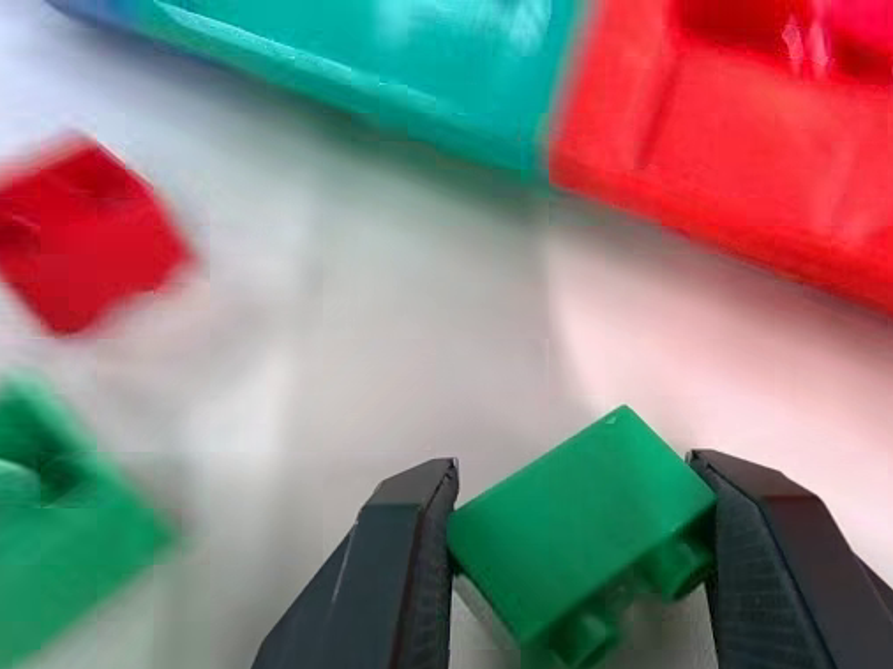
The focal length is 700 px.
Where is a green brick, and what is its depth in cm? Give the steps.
Location: (581, 535)
Endpoints: (491, 610), (698, 475)
Apparent size = √((698 − 491)² + (610 − 475)²) = 247 px
Actual size ≈ 3.0 cm
Depth = focal length × actual size ÷ apparent size = 700 × 3.0 ÷ 247 = 8.5 cm
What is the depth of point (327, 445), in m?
0.117
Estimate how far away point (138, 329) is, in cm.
13.0
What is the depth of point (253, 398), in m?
0.122
